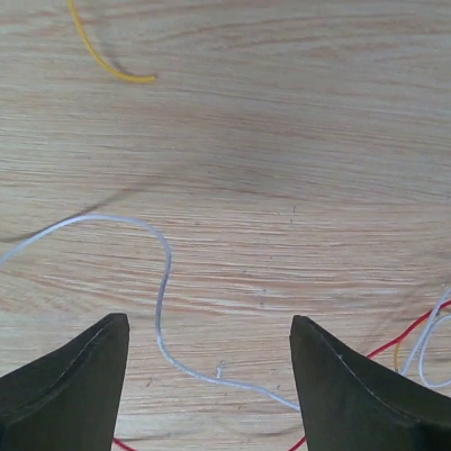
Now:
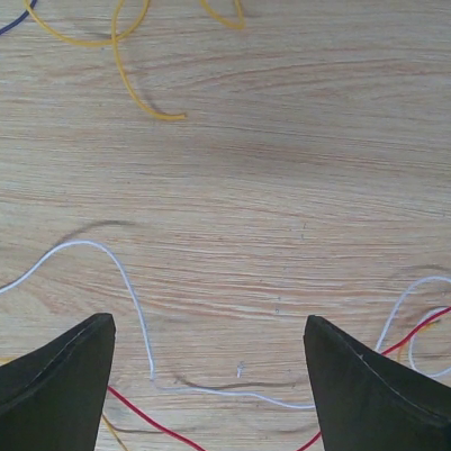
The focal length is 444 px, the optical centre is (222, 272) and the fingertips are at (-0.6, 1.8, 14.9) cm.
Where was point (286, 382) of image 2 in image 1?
[270, 383]
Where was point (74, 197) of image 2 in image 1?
[24, 174]
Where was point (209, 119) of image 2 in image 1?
[184, 82]
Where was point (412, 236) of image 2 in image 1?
[413, 221]
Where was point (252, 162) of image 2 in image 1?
[235, 135]
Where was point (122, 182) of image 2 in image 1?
[81, 157]
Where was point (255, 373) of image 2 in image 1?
[237, 374]
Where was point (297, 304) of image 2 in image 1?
[284, 297]
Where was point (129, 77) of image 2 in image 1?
[87, 28]
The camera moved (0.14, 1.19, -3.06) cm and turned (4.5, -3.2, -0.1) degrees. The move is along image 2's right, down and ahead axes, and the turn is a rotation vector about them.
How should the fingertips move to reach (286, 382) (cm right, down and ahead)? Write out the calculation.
Same point in image 1: (270, 383)
Lens distortion: small
With the camera's turn undone = (270, 383) rotated by (-4.5, 3.2, 0.1) degrees = (296, 422)
Disparity in y = 422 − 382 = 40 px
Pixels from centre = 422 − 272 = 150 px
Depth = (focal length × move down − pixels from centre × move ahead) ÷ disparity = (444 × 1.19 − 150 × (-3.06)) ÷ 40 = (528.36 − (-459)) ÷ 40 = 987.36 ÷ 40 = 24.7 cm
Right of the camera = (x − centre x) × depth ÷ focal length = (286 − 222) × 24.7 ÷ 444 = 3.6 cm
Down from the camera = (y − centre y) × depth ÷ focal length = (382 − 272) × 24.7 ÷ 444 = 6.1 cm
From the fingertips = (right, down, depth) − fingertips = (3.6, 6.1, 24.7) − (-0.6, 1.8, 14.9) = (4.2, 4.3, 9.8) cm
If I closed now, would that point be between the fingertips? no
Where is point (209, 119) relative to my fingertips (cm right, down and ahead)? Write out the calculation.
Same point in image 1: (184, 82)
Lens distortion: small
With the camera's turn undone = (184, 82) rotated by (-4.5, 3.2, 0.1) degrees = (210, 122)
Disparity in y = 122 − 119 = 3 px, too small to triangulate
Depth ≈ 23.2 cm
Right of the camera = (x − centre x) × depth ÷ focal length = (209 − 222) × 23.2 ÷ 444 = -0.7 cm
Down from the camera = (y − centre y) × depth ÷ focal length = (119 − 272) × 23.2 ÷ 444 = -8.0 cm
From the fingertips = (right, down, depth) − fingertips = (-0.7, -8.0, 23.2) − (-0.6, 1.8, 14.9) = (-0.1, -9.8, 8.3) cm
If I closed now, would that point be between the fingertips? no
